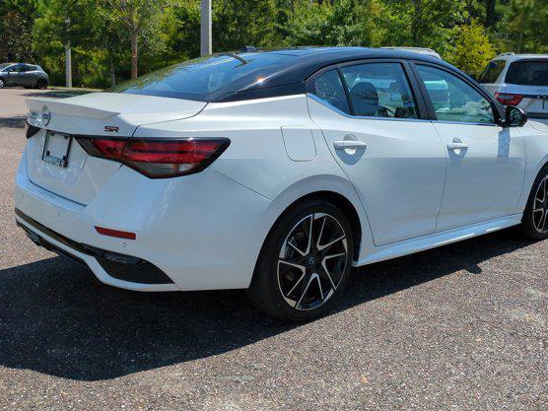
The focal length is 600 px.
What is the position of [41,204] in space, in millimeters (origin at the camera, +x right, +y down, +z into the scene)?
(-1319, -6, 3401)

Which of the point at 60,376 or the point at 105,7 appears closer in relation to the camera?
the point at 60,376

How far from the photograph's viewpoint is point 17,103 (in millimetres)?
22368

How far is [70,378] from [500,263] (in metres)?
3.46

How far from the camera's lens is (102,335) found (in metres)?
3.35

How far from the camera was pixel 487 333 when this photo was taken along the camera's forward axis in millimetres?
3526

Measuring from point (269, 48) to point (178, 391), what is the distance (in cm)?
268

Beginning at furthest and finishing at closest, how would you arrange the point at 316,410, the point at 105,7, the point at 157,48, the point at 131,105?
the point at 157,48 > the point at 105,7 > the point at 131,105 > the point at 316,410

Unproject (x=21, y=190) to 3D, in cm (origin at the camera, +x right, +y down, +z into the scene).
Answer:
(-155, -9, 368)

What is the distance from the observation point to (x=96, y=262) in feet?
10.1

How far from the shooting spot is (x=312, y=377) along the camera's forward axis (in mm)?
2973

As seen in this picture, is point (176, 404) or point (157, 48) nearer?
point (176, 404)

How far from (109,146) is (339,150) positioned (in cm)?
131

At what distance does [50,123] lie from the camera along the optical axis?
135 inches

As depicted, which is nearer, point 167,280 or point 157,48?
point 167,280

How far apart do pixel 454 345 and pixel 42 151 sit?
2.65 m

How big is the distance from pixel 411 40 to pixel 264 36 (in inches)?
608

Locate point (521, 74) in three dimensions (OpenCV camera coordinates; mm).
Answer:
(4231, -2238, 10151)

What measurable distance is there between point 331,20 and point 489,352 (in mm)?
33015

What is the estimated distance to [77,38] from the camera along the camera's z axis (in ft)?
83.4

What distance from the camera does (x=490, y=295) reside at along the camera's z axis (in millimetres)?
4136

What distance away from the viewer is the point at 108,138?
9.84 ft

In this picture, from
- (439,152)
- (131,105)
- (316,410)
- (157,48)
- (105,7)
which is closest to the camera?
(316,410)
